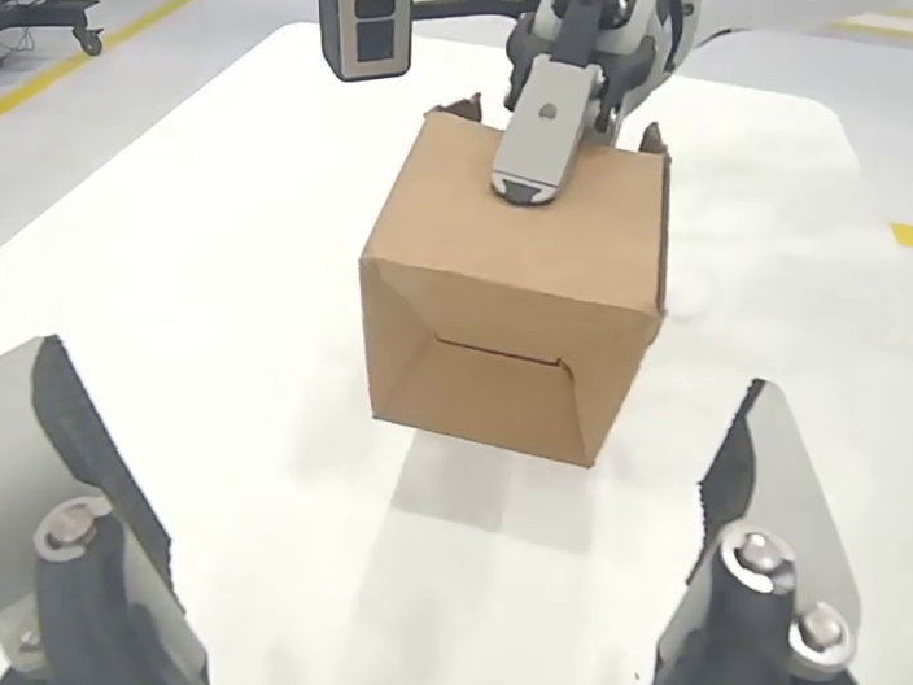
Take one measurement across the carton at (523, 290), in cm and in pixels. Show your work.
Actual span: about 8.2 cm
Edges: (359, 260), (664, 317)
Span in the image = sqrt((664 - 359)^2 + (317 - 260)^2) = 310 px
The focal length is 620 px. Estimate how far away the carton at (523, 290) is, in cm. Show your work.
Depth = focal length * actual span / span in the image = 620 * 8.2 / 310 = 16.4 cm
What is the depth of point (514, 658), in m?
0.23
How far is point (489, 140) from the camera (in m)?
0.20
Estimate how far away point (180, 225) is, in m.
0.42
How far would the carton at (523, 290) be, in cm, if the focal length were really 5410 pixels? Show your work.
Depth = focal length * actual span / span in the image = 5410 * 8.2 / 310 = 143.1 cm
